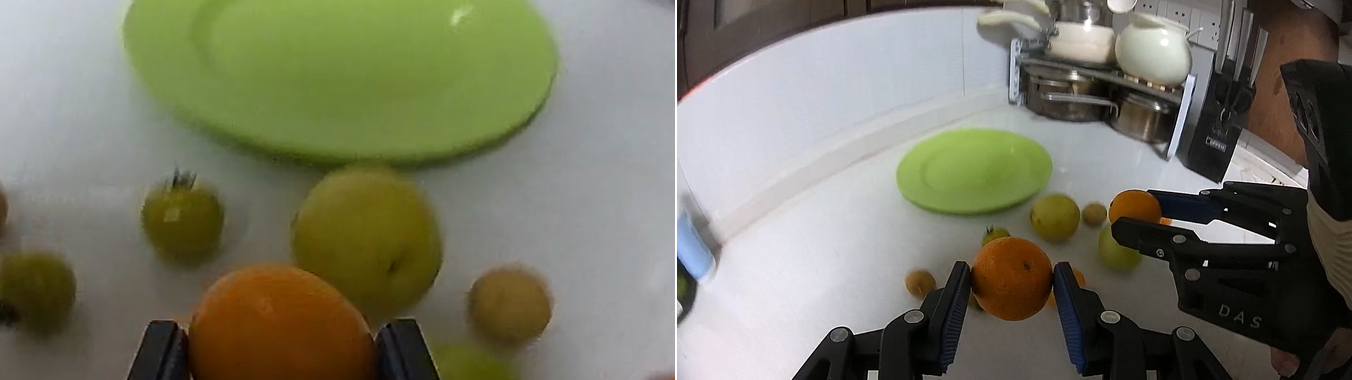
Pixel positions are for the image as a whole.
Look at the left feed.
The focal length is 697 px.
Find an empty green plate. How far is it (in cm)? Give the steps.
Location: (339, 48)
Opposite edges: (124, 47), (556, 47)
Span in pixels = 556 - 124 = 432 px
Physical span: about 22.0 cm
Depth = focal length * physical span / span in pixels = 697 * 22.0 / 432 = 35.5 cm
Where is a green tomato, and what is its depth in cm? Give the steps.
Location: (181, 218)
Opposite edges: (158, 186), (212, 257)
Span in pixels = sqrt((212 - 158)^2 + (257 - 186)^2) = 89 px
Physical span: about 3.2 cm
Depth = focal length * physical span / span in pixels = 697 * 3.2 / 89 = 25.1 cm
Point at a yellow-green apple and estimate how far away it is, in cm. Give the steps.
Location: (366, 235)
Opposite edges: (311, 188), (432, 285)
Span in pixels = sqrt((432 - 311)^2 + (285 - 188)^2) = 155 px
Physical span: about 5.1 cm
Depth = focal length * physical span / span in pixels = 697 * 5.1 / 155 = 22.9 cm
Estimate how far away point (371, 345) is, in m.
0.116
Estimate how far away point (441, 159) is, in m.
0.301
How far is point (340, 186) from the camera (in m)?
0.226
